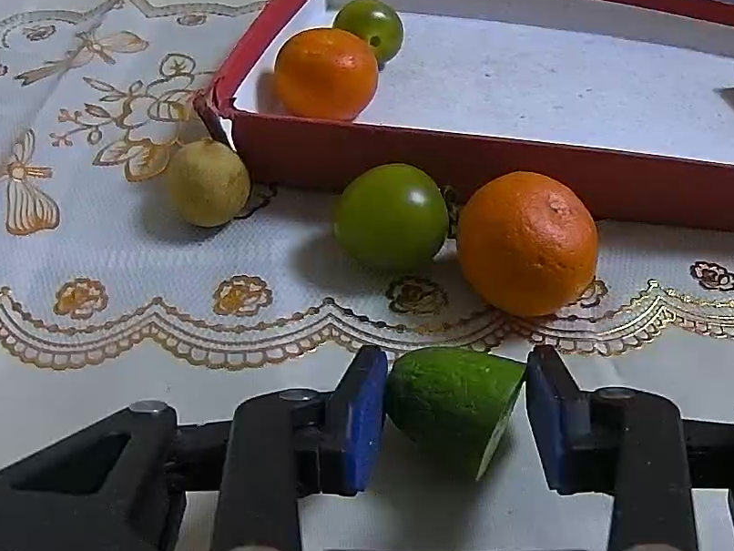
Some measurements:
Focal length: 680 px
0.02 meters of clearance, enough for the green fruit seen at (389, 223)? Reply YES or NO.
NO
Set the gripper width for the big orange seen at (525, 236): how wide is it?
The big orange seen at (525, 236): about 0.041 meters.
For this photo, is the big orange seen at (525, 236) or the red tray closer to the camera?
the big orange
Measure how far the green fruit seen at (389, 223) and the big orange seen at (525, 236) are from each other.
I get 0.041 meters.
